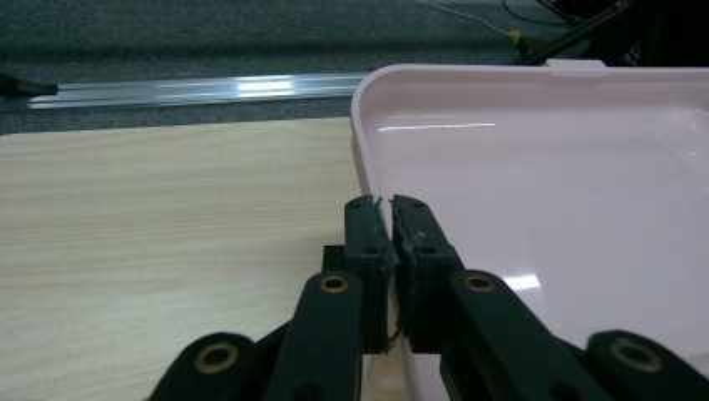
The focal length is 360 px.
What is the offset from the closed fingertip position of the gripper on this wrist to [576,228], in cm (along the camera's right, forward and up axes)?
(9.9, 6.4, -0.6)

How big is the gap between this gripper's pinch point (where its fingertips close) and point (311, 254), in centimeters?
12.2

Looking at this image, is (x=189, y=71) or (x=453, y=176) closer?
(x=453, y=176)

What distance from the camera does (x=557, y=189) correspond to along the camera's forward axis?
0.606 feet

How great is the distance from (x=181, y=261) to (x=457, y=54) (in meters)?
1.299

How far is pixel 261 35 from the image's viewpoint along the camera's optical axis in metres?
1.177

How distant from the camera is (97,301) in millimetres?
197

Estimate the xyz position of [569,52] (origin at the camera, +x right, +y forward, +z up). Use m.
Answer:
(0.775, 1.297, 0.535)

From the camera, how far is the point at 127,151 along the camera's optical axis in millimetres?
241

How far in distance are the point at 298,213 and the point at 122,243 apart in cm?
10.5

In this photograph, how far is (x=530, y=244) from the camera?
6.73 inches

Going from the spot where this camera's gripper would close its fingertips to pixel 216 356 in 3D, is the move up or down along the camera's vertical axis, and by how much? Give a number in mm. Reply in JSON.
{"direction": "down", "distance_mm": 17}

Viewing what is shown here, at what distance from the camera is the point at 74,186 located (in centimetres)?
22.4

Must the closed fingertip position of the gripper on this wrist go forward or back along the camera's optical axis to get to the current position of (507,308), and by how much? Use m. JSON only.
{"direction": "back", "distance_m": 0.050}

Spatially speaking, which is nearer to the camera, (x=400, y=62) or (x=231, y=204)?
(x=231, y=204)

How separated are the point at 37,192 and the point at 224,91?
89.2 cm

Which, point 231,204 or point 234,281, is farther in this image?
point 231,204

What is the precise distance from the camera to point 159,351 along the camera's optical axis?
19.0 centimetres

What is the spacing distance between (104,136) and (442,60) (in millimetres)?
1207

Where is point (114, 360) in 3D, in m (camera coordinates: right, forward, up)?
(-0.124, 0.185, -0.082)

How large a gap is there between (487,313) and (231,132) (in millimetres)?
236

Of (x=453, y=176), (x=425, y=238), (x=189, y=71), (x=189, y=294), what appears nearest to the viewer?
(x=425, y=238)

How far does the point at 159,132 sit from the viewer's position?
250 millimetres

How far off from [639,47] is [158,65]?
1.471m

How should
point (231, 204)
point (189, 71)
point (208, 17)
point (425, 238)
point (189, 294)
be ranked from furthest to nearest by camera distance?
point (208, 17) → point (189, 71) → point (231, 204) → point (189, 294) → point (425, 238)

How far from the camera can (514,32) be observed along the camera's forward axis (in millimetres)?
1377

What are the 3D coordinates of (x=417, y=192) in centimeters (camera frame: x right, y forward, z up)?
(3.0, 17.4, 0.4)
